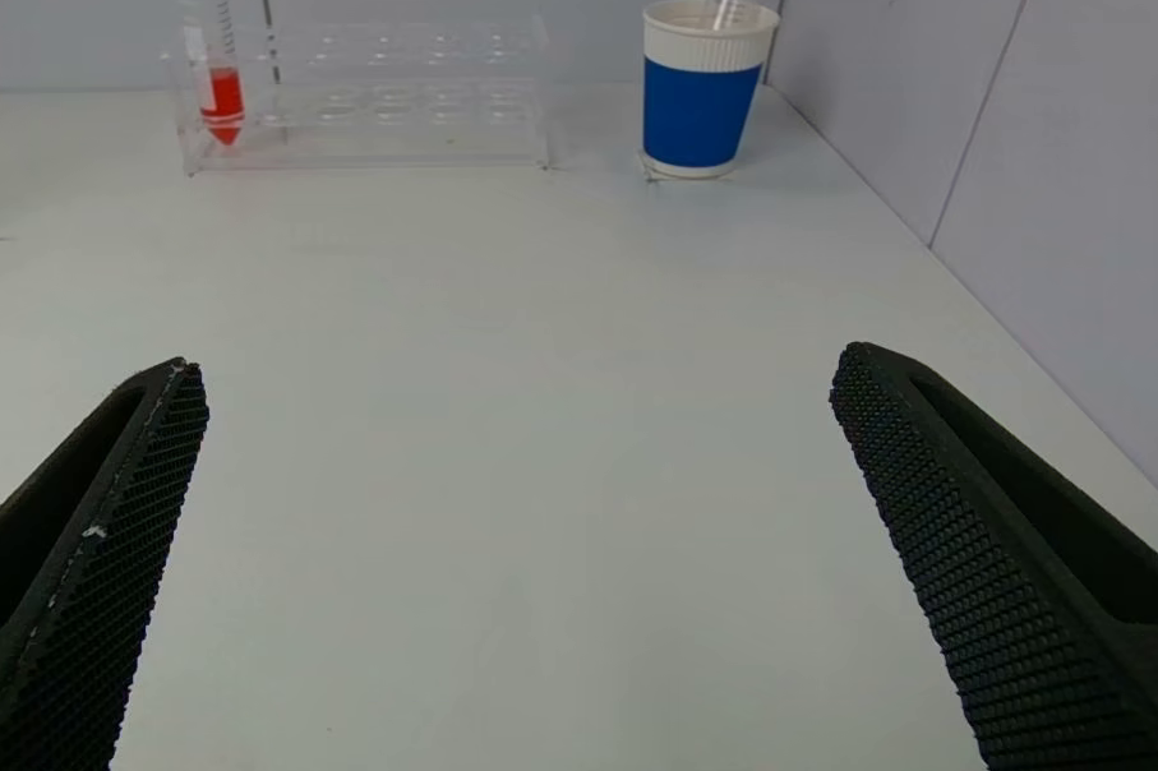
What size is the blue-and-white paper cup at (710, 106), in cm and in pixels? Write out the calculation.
True size ≈ 10.8 cm
Edges: (710, 177), (712, 1)
Size in pixels = √((712 − 710)² + (177 − 1)²) = 176 px
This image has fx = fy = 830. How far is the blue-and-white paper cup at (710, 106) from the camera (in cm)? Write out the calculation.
Distance = focal length × true size / size in pixels = 830 × 10.8 / 176 = 50.9 cm
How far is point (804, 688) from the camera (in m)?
0.24
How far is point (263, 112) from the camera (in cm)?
59.8
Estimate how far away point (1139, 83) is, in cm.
30.4
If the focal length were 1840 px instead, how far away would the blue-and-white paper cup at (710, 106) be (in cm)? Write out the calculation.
Distance = focal length × true size / size in pixels = 1840 × 10.8 / 176 = 112.9 cm
